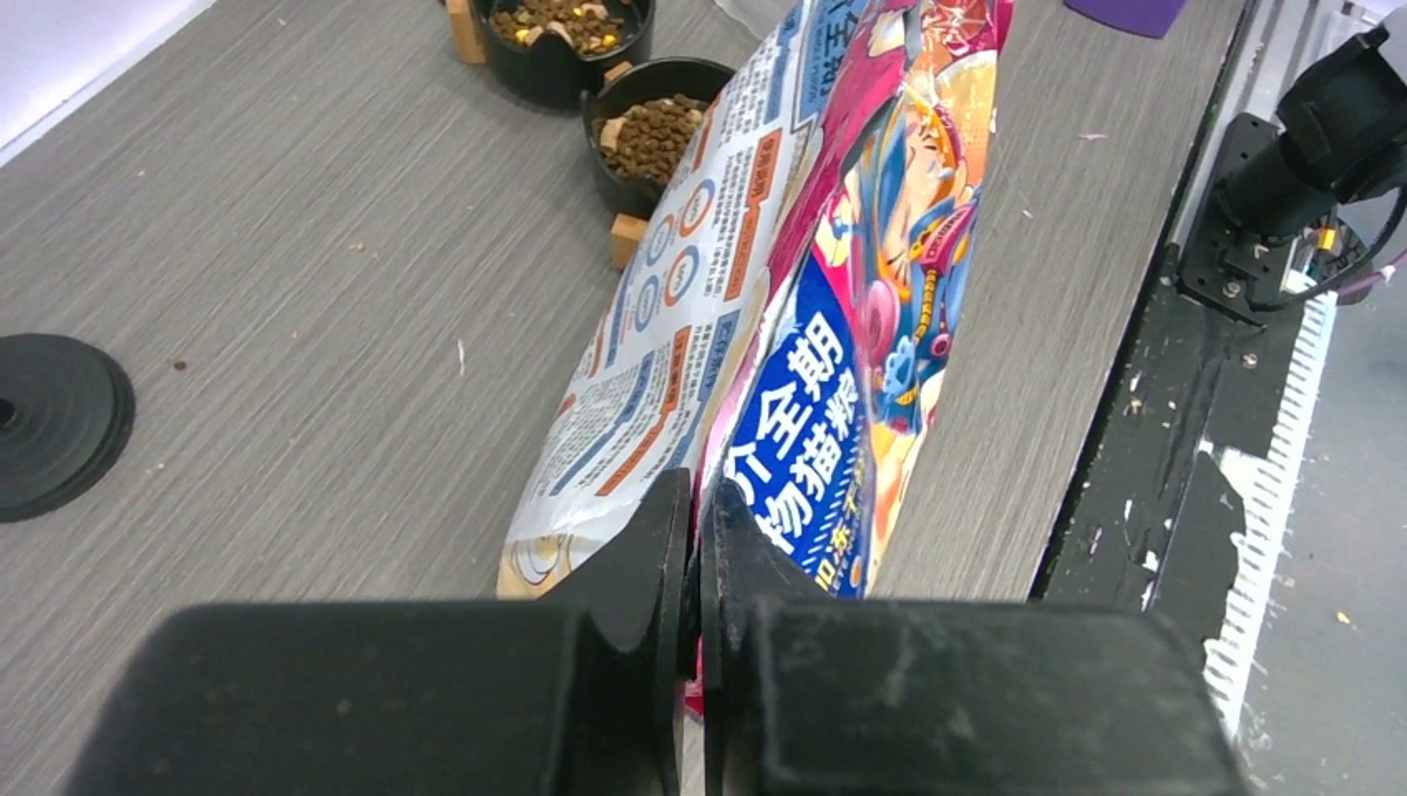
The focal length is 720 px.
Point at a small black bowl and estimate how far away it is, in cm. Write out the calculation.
Pixel: (545, 70)
Opposite edges: (485, 55), (647, 55)
Span in the image = 647 - 485 = 162 px
Physical span ≈ 11.6 cm
Distance from the camera = focal length * physical span / span in the image = 720 * 11.6 / 162 = 51.6 cm
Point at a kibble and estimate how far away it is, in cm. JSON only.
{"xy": [647, 133], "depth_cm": 48.4}
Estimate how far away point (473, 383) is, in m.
0.445
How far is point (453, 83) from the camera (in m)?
0.529
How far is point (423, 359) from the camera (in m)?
0.447
